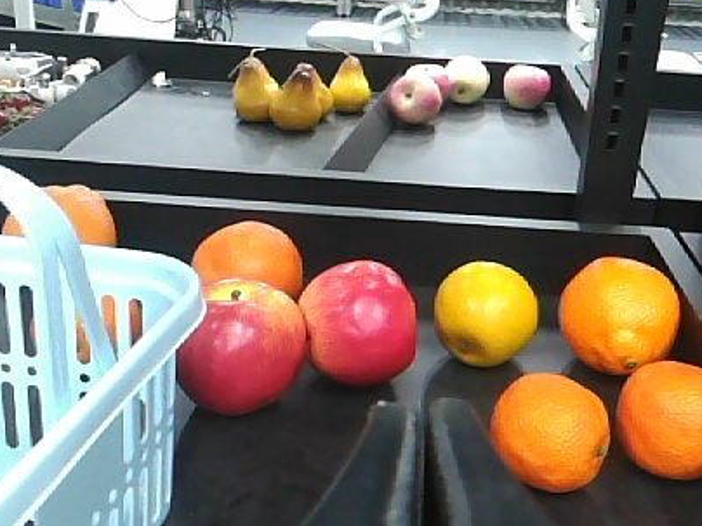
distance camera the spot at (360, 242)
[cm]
Depth: 83.9 centimeters.
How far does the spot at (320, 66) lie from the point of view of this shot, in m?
The camera is 1.539 meters from the spot at (320, 66).
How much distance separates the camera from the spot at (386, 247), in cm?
83.8 centimeters, roughly.
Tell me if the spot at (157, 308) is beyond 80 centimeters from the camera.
Nope
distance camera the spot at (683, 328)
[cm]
Somewhere near 64.7 centimeters.
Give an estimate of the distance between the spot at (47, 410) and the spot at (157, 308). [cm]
Straight line: 9.8 centimeters.
